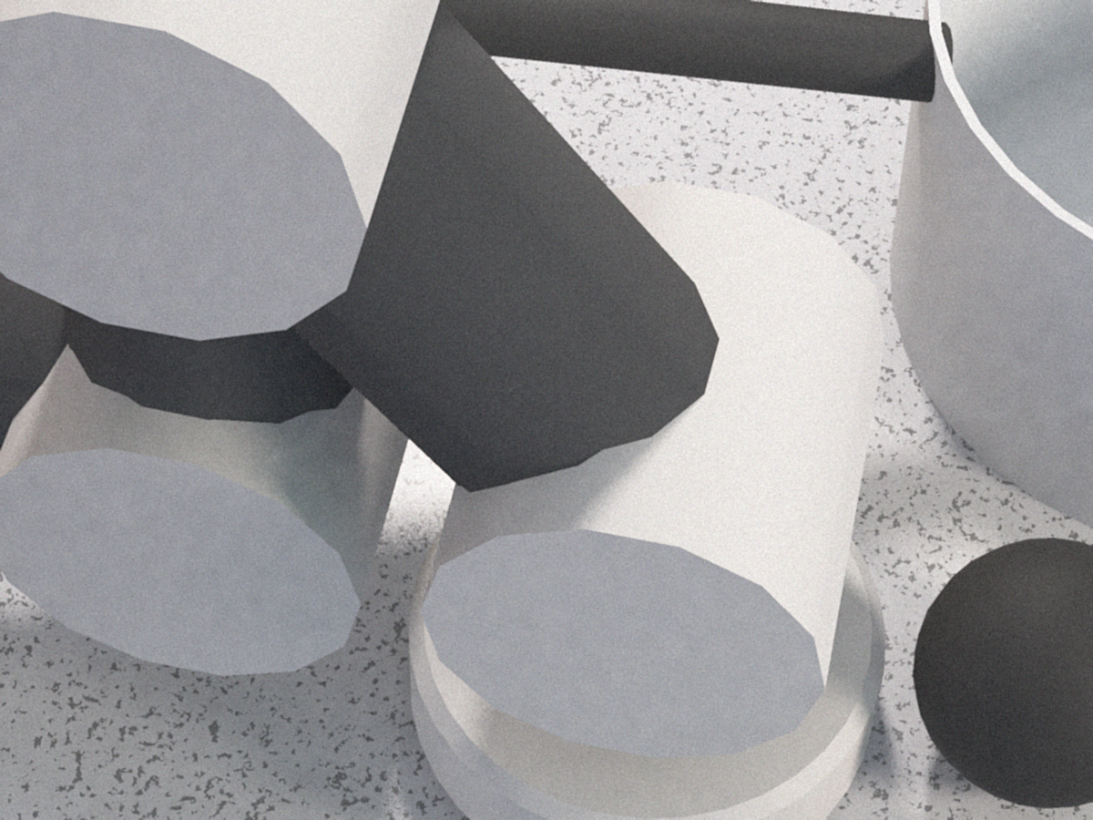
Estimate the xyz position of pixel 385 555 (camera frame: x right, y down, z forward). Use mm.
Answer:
(-45, 40, 803)

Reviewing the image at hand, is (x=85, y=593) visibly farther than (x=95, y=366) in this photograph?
Yes

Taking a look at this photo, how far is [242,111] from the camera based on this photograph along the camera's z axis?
1.782 ft

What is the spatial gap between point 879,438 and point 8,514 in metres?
0.263

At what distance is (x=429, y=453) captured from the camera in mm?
653

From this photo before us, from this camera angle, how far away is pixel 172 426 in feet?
2.180

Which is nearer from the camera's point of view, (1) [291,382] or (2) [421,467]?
(1) [291,382]

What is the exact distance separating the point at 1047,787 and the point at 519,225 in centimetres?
21.6

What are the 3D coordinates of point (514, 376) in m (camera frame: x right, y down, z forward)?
(-0.007, -0.007, 0.626)

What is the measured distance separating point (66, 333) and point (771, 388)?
0.558ft

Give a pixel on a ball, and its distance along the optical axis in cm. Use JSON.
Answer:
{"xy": [1014, 672], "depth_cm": 71.2}

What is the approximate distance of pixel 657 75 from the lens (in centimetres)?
91.2

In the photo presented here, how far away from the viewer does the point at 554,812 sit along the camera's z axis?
0.719m

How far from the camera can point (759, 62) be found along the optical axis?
0.758m

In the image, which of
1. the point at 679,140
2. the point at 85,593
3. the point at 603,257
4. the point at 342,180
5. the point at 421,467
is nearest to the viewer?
the point at 342,180

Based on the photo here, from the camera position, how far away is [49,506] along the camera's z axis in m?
0.685

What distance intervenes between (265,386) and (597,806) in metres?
0.142

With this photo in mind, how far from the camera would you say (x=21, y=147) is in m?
0.565
